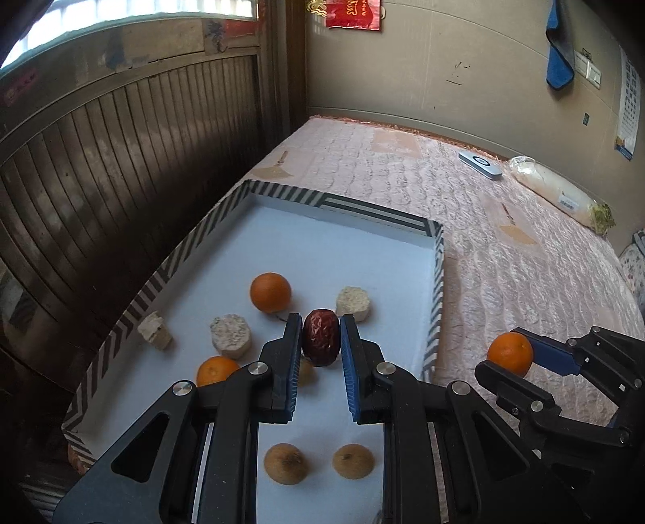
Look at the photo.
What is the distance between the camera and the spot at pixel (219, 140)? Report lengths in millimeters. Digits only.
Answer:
437
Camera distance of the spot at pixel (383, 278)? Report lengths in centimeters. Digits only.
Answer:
22.4
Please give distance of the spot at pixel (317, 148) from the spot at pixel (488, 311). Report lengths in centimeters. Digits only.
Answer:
38.0
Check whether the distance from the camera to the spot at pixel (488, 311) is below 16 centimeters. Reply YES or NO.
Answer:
NO
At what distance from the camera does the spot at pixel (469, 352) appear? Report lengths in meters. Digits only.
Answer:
0.174
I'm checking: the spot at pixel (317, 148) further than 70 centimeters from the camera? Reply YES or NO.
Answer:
NO
